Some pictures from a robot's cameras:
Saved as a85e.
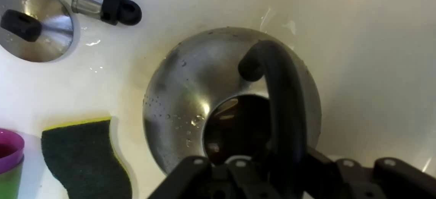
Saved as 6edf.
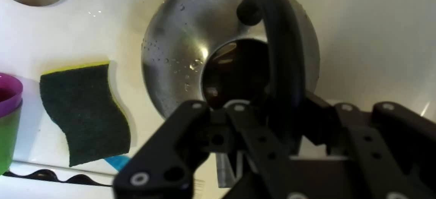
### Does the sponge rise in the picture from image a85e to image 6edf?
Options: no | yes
yes

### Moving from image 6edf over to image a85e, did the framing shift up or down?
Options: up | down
up

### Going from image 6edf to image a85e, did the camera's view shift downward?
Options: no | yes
no

